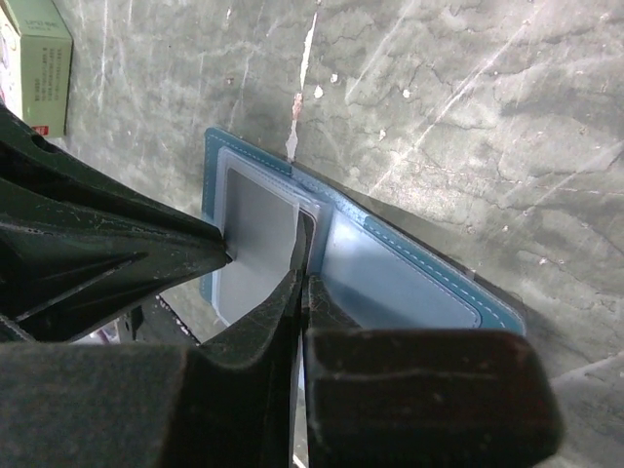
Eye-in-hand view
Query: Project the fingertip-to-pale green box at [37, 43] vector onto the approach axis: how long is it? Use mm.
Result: ~190 millimeters
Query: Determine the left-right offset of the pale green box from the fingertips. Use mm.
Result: 196 millimeters to the left
